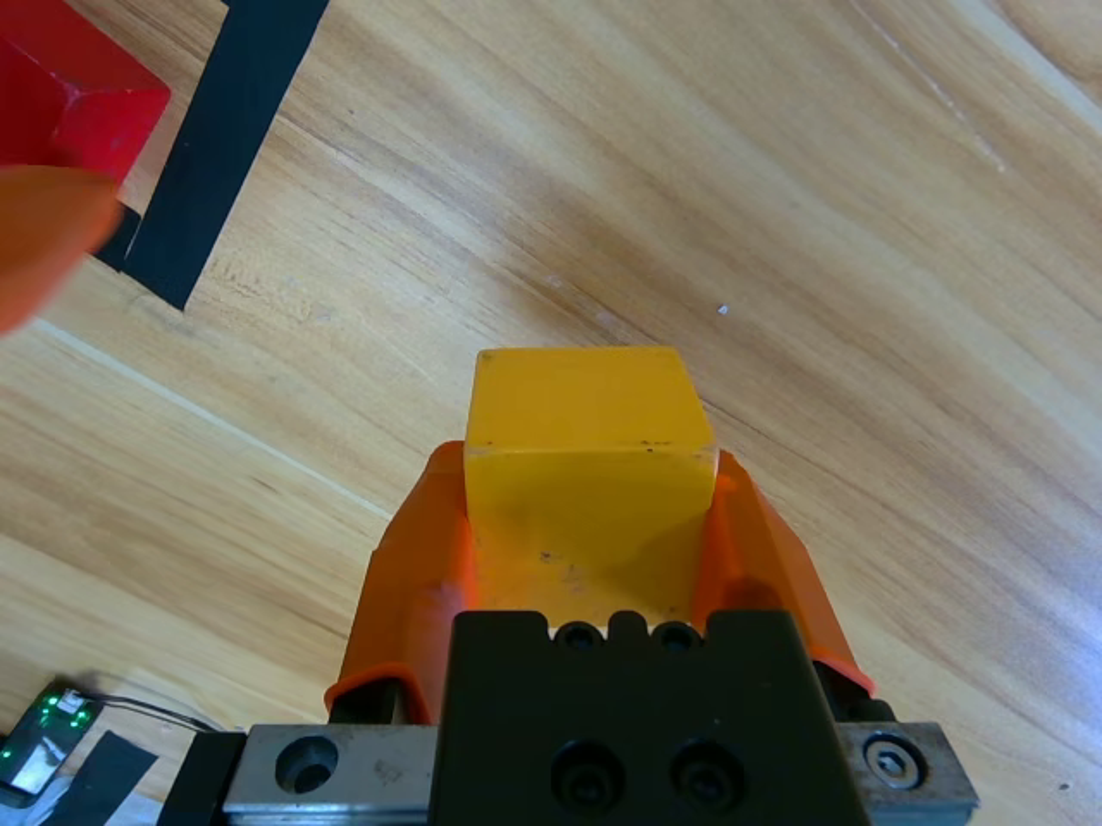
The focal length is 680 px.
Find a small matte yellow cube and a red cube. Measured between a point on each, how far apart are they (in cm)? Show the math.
Small matte yellow cube: at (591, 456), depth ≈ 11.0 cm
Red cube: at (81, 104), depth ≈ 14.4 cm
Offset in the image plane ≈ 13.1 cm
Depth offset = 14.4 − 11.0 = 3.4 cm
Straight-line distance = √(offset in the image plane² + depth offset²) = √(13.1² + 3.4²) = 13.5 cm
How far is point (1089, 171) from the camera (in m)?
0.178
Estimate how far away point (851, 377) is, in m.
0.207
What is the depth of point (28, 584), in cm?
25.4
